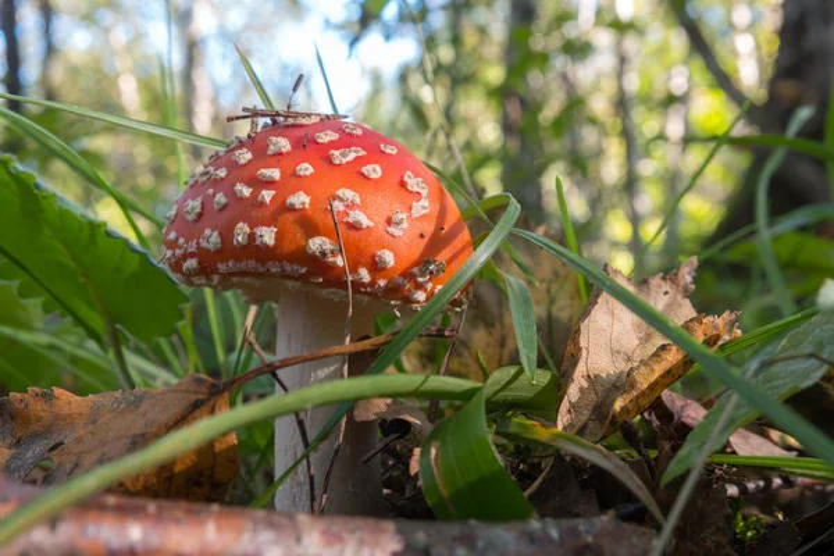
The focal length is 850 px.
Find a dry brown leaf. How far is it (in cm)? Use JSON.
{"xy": [628, 352], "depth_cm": 23.0}
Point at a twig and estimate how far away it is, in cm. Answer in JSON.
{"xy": [344, 363], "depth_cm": 21.7}
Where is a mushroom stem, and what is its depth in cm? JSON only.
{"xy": [359, 438], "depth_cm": 24.8}
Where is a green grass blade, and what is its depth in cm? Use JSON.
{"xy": [417, 327], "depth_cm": 18.5}
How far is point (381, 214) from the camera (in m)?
0.23
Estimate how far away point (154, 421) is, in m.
0.18
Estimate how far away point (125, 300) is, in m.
0.30
